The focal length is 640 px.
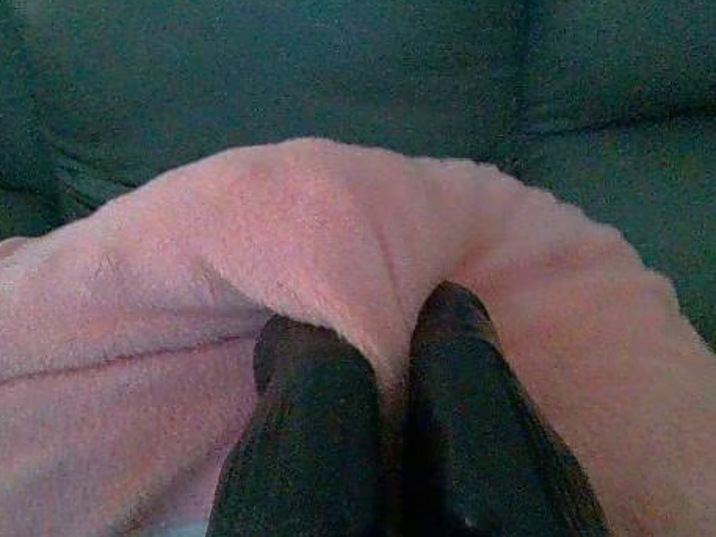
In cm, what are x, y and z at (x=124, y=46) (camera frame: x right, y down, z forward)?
(-20.0, -19.0, 53.3)

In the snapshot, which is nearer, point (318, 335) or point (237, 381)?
point (318, 335)

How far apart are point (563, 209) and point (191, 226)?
8.7 centimetres

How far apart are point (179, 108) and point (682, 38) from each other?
404 mm

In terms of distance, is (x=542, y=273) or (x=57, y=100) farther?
(x=57, y=100)

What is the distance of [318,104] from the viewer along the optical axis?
0.526m

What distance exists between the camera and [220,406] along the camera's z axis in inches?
3.84

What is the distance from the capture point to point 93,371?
0.100 meters

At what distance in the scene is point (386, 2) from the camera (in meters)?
0.490

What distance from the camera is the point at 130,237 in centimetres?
10.2

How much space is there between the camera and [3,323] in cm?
10.2

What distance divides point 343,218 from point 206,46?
48.1 centimetres

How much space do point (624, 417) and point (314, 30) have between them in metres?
0.460

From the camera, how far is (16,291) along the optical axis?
0.346 feet

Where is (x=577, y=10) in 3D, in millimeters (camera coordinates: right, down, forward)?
(167, -197, 491)

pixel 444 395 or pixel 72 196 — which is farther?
pixel 72 196

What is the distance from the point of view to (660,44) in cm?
49.0

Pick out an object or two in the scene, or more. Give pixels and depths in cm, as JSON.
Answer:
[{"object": "pink blanket", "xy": [343, 234], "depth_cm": 8.5}]
